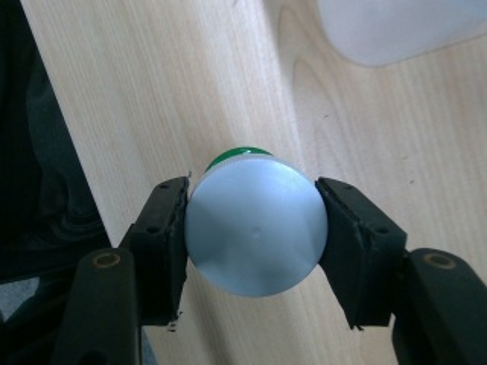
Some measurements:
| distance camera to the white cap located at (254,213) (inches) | 3.2 |
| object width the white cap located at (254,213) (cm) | 3.6 |
